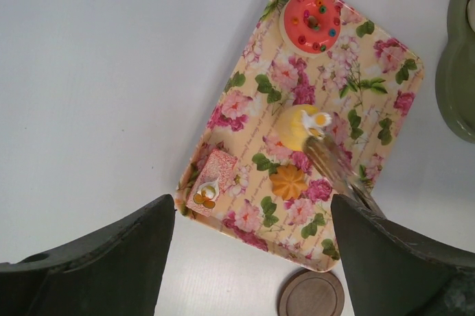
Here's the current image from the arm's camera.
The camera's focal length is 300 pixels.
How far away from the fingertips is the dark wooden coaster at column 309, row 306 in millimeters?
277 mm
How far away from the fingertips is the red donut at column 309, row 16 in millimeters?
245 mm
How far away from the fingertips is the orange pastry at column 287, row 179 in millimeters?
190 mm
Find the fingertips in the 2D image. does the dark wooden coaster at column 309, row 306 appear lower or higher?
lower
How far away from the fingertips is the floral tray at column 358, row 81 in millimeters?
274 mm
